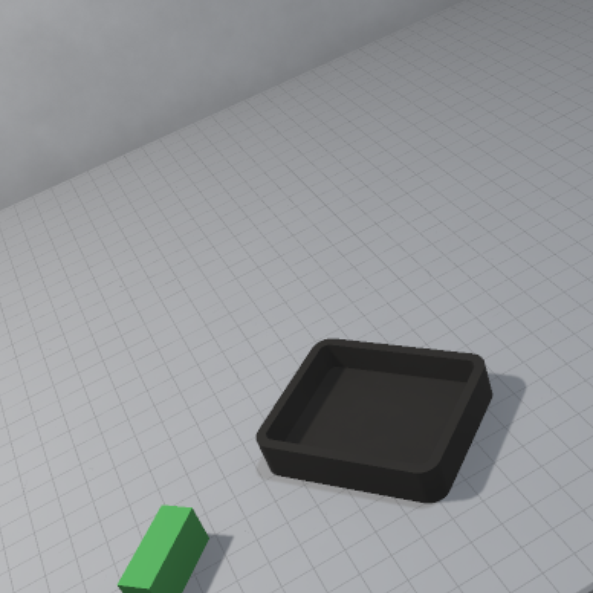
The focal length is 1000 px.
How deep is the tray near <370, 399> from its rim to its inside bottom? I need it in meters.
about 0.022 meters

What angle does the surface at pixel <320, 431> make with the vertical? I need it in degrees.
about 90°

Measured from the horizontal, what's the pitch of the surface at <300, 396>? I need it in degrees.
about 88°

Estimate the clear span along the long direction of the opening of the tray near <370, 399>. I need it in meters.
about 0.118 meters

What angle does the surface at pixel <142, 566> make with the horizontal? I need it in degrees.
about 0°

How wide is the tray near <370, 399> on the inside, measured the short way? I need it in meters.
about 0.091 meters

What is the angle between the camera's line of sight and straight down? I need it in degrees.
about 55°

